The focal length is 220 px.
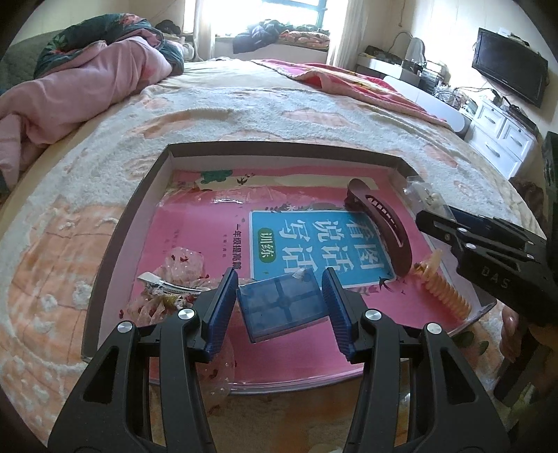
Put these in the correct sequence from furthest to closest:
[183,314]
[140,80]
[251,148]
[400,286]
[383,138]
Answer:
1. [140,80]
2. [383,138]
3. [251,148]
4. [400,286]
5. [183,314]

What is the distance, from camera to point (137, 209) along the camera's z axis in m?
0.153

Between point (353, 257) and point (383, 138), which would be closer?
point (353, 257)

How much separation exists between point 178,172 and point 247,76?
696mm

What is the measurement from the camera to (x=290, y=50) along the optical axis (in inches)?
78.03

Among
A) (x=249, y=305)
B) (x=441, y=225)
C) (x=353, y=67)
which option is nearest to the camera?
(x=249, y=305)

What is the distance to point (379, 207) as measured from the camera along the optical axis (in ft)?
0.617

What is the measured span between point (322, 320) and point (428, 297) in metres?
0.118

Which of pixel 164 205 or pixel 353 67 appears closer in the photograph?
pixel 164 205

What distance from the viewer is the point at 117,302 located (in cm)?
10.7

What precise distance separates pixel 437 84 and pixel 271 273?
2.452 meters

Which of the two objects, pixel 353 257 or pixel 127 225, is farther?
pixel 353 257

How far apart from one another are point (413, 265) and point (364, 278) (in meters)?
0.049

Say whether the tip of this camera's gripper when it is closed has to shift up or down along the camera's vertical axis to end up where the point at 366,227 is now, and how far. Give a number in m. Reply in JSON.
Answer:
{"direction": "up", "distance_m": 0.029}

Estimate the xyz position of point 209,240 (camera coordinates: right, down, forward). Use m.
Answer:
(-0.057, 0.016, 0.169)

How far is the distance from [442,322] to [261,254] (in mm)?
171

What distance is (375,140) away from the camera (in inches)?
14.98

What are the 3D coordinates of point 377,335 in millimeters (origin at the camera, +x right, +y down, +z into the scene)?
(36, 41, 64)

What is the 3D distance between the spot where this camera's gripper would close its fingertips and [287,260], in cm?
3.4

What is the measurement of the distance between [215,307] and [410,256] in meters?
0.166

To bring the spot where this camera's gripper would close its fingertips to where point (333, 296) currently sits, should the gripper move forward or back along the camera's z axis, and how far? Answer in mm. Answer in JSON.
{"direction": "back", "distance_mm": 38}

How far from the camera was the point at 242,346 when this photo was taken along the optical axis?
115mm

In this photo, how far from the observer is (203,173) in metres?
0.235

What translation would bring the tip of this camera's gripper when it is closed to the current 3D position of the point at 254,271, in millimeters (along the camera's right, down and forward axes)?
(-17, 1, 24)

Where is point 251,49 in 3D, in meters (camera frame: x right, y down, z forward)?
(-0.312, -2.003, 1.885)

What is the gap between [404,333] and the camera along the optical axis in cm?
6.7

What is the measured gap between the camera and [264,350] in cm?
11.6
